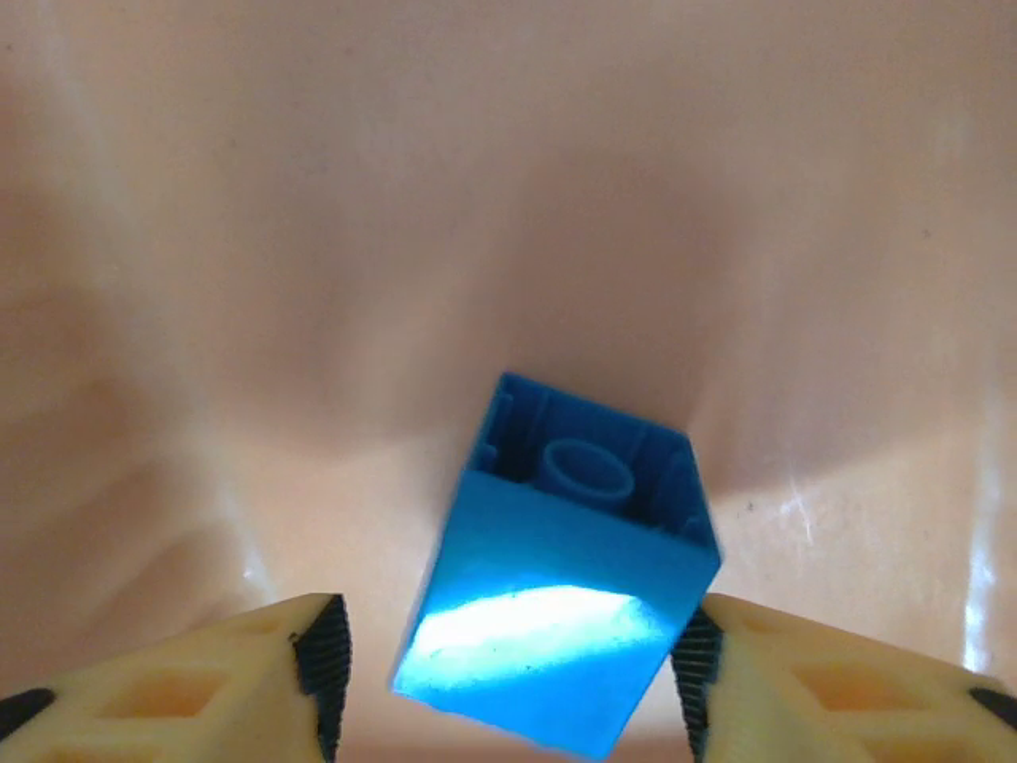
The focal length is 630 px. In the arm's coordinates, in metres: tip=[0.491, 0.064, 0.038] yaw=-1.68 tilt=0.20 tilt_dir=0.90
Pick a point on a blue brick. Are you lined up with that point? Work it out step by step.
Blue brick: pixel (577, 563)
Spot straight below the gripper: (512, 624)
Error right in the image: about 0.010 m
Error up in the image: about 0.020 m
Image right, in the arm's axes = (cos(yaw), sin(yaw)) = (cos(-1.68), sin(-1.68)) = (-0.109, -0.994)
Image up, in the arm's axes = (-sin(yaw), cos(yaw)) = (0.994, -0.109)
Move = error right * image right + error up * image up = 0.010 * (-0.109, -0.994) + 0.020 * (0.994, -0.109) = (0.019, -0.012) m
Goal = tip + move = (0.491, 0.064) + (0.019, -0.012) = (0.510, 0.052) m
Length of the move = sqrt(0.019^2 + (-0.012)^2) = 0.022 m
Lined up (within 0.02 m)? 0.022 >= 0.02, so no
